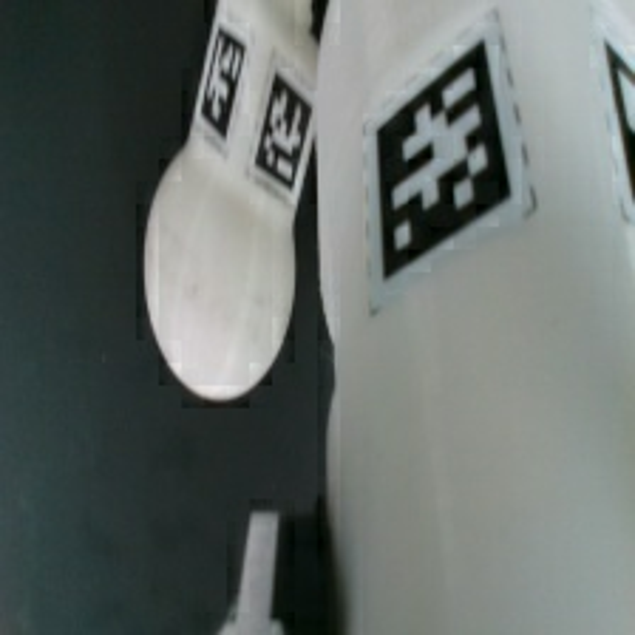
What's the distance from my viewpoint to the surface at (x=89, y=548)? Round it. ~0.25 metres
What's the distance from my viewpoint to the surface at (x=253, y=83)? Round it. ~0.16 metres
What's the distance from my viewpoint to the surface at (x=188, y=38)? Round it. ~0.20 metres
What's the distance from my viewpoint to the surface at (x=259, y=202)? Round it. ~0.16 metres
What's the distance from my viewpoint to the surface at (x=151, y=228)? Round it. ~0.17 metres
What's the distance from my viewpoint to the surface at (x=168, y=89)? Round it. ~0.20 metres
